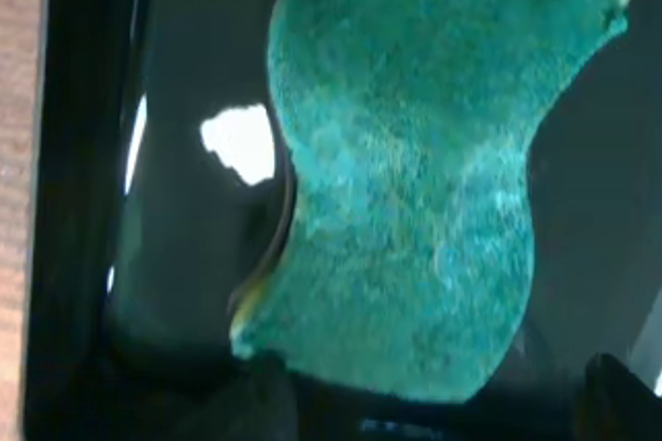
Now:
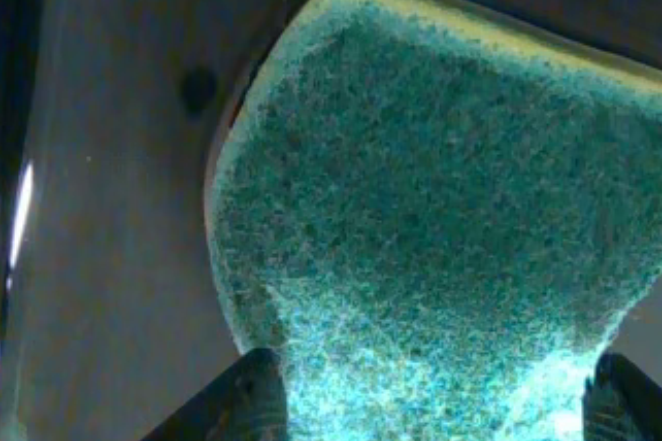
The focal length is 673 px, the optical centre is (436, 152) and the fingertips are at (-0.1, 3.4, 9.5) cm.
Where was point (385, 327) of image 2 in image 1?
[380, 117]
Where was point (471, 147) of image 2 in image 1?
out of view
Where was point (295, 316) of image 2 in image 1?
[323, 113]
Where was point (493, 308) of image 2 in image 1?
[447, 105]
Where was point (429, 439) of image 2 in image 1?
[408, 194]
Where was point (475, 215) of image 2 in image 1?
[434, 43]
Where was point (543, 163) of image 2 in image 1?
[476, 10]
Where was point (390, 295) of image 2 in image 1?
[383, 95]
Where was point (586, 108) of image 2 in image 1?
out of view
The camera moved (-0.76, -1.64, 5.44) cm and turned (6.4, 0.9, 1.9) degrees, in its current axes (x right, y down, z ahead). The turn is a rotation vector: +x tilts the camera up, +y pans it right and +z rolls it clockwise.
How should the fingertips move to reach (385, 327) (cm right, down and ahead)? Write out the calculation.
Match in image 1: (380, 117)
Lens distortion: small
With the camera's turn undone = (380, 117) rotated by (-6.4, -0.9, -1.9) degrees = (369, 194)
Disparity in y = 194 − 327 = -133 px
Pixels from centre = 194 − 152 = 42 px
Depth = (focal length × move down − pixels from centre × move ahead) / disparity = (673 × (-1.64) − 42 × 5.44) / (-133) = (-1103.72 − 228.48) / (-133) = -1332.2 / (-133) = 10.0 cm
Right of the camera = (x − centre x) × depth / focal length = (385 − 436) × 10.0 / 673 = -0.8 cm
Down from the camera = (y − centre y) × depth / focal length = (327 − 152) × 10.0 / 673 = 2.6 cm
Offset = (right, down, depth) − fingertips = (-0.8, 2.6, 10.0) − (-0.1, 3.4, 9.5) = (-0.7, -0.8, 0.5) cm
Between the fingers? maybe
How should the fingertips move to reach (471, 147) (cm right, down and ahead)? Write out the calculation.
Match in image 1: out of view, so can't triangulate
Estimated depth ≈ 8.3 cm
Right of the camera = (x − centre x) × depth / focal length = (471 − 436) × 8.3 / 673 = 0.4 cm
Down from the camera = (y − centre y) × depth / focal length = (147 − 152) × 8.3 / 673 = -0.1 cm
Offset = (right, down, depth) − fingertips = (0.4, -0.1, 8.3) − (-0.1, 3.4, 9.5) = (0.5, -3.5, -1.2) cm
Between the fingers? no
